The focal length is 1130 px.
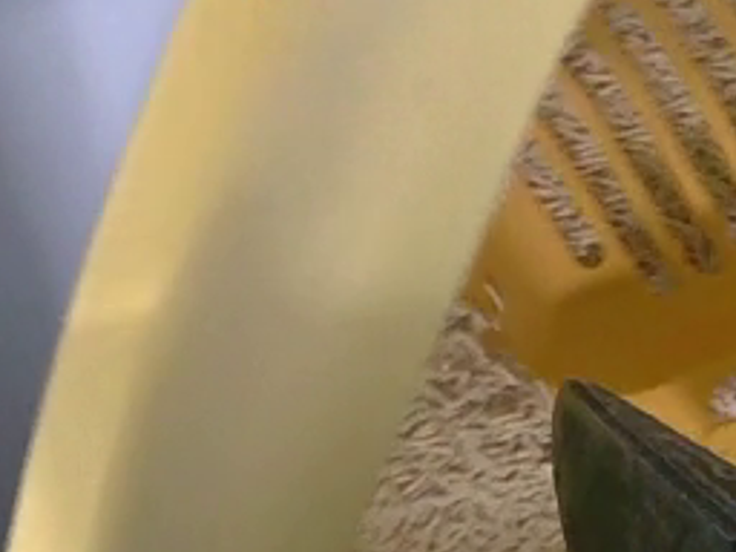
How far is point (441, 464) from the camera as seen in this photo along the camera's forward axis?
10.09 inches

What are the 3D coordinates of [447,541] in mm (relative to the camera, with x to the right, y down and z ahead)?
(18, 61, 262)

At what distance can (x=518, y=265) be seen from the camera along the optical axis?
238mm

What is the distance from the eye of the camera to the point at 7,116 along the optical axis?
23.5cm

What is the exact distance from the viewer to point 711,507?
113 mm

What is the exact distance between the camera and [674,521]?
0.120m

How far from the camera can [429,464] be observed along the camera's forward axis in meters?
0.256

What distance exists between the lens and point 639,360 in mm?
243

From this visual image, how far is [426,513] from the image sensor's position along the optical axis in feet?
0.851

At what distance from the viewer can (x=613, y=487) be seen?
5.31 inches
